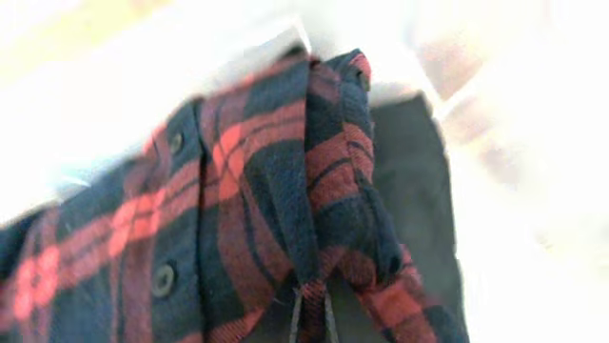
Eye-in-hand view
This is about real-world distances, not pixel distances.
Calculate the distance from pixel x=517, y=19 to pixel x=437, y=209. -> 19.5 cm
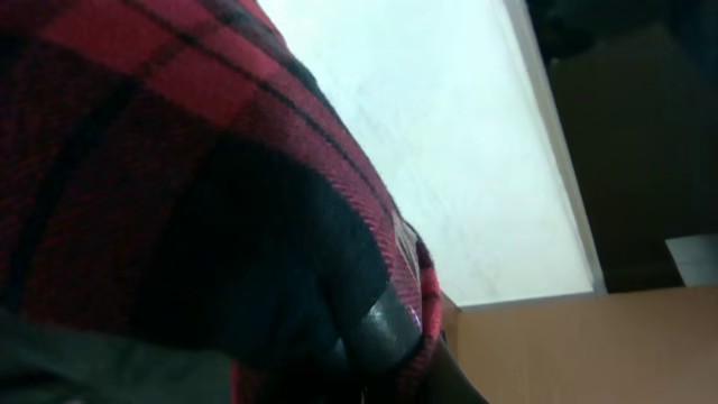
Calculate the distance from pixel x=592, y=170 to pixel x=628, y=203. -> 14.4 cm
